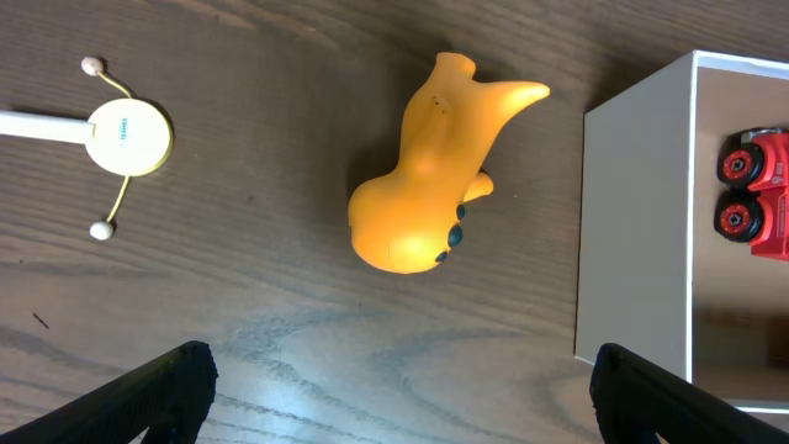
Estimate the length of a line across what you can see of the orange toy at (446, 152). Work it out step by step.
True span ≈ 12.9 cm
Edges: (377, 267), (489, 82)
Apparent span = sqrt((489 - 377)^2 + (267 - 82)^2) = 216 px
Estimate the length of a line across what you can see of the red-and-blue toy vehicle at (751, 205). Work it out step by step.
True span ≈ 9.2 cm
Edges: (751, 131), (751, 252)
Apparent span = 252 - 131 = 121 px
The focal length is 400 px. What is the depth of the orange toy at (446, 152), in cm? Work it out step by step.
Distance = focal length * true span / apparent span = 400 * 12.9 / 216 = 23.9 cm
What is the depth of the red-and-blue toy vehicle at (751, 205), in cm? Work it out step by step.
Distance = focal length * true span / apparent span = 400 * 9.2 / 121 = 30.4 cm
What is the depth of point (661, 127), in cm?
22.5
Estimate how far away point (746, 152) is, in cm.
29.6
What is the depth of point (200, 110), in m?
0.274
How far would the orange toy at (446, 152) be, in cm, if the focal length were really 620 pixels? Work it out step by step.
Distance = focal length * true span / apparent span = 620 * 12.9 / 216 = 37.0 cm
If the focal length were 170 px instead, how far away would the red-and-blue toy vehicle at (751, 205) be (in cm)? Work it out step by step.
Distance = focal length * true span / apparent span = 170 * 9.2 / 121 = 12.9 cm
